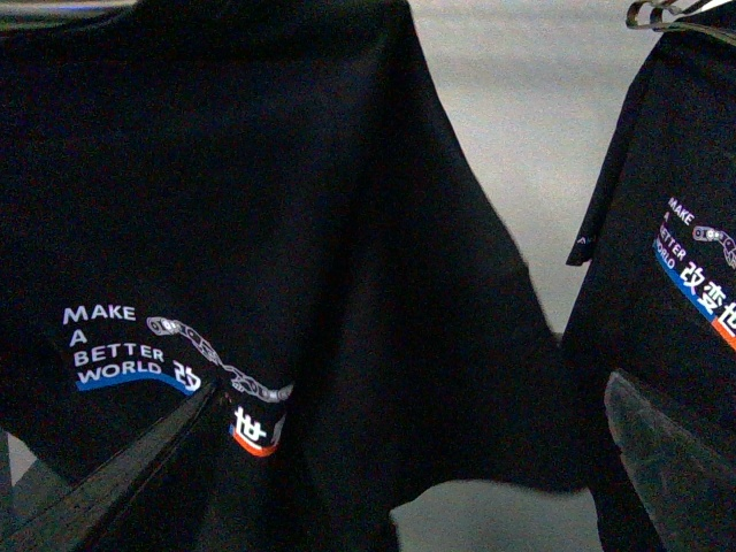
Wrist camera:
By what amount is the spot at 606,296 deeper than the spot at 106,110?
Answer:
Relative to the camera, the spot at 606,296 is deeper than the spot at 106,110 by 0.469 metres.
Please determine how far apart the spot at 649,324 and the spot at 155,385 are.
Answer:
The straight-line distance between the spot at 649,324 and the spot at 155,385 is 0.583 metres.
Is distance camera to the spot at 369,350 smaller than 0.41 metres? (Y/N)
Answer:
Y
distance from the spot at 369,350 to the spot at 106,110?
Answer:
The distance from the spot at 369,350 to the spot at 106,110 is 0.153 metres.
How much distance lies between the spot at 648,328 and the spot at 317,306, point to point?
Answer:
The spot at 648,328 and the spot at 317,306 sit about 0.550 metres from each other.
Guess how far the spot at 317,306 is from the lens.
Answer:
The z-distance from the camera to the spot at 317,306 is 0.210 metres.
